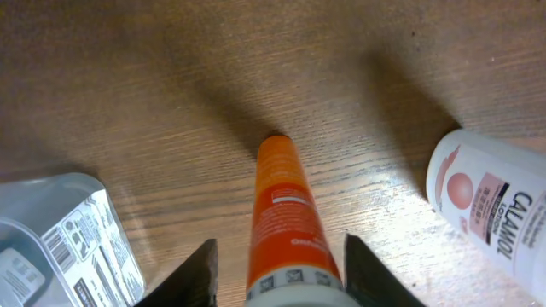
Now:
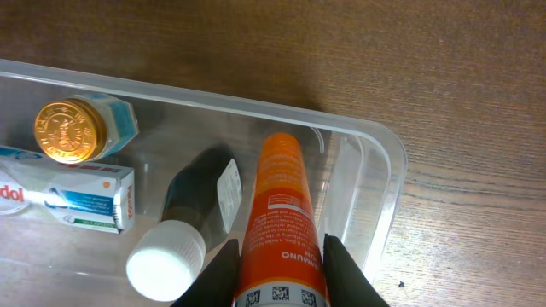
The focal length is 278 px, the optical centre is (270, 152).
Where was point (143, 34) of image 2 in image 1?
out of view
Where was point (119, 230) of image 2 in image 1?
out of view
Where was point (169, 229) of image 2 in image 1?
out of view
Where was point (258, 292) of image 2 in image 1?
on the gripper
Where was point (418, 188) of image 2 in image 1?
[224, 207]
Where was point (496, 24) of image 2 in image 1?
[202, 14]
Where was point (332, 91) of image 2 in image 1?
[79, 145]
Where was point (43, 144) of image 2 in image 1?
out of view
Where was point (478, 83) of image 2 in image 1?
[220, 83]
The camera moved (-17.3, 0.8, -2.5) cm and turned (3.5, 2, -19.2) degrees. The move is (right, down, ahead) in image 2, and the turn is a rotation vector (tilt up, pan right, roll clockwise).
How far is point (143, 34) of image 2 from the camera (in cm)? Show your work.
Match in image 1: out of view, so can't triangulate
Depth by eye ≈ 20.0 cm
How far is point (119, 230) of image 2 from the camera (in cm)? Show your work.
Match in image 1: out of view, so can't triangulate
Depth by eye ≈ 21.3 cm
